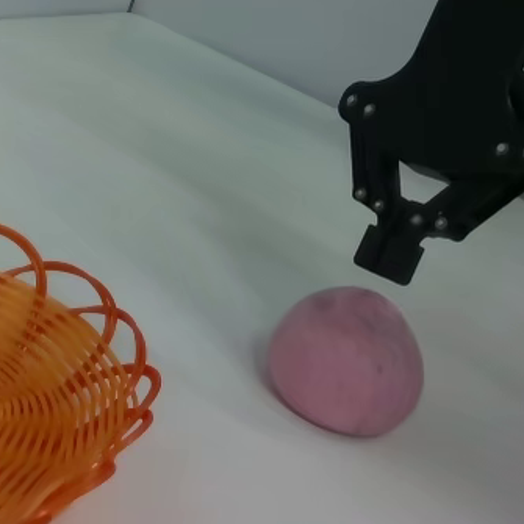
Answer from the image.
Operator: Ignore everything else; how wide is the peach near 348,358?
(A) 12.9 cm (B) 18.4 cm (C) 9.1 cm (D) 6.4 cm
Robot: (D)
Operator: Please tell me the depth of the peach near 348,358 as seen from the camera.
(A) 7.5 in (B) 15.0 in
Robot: (B)
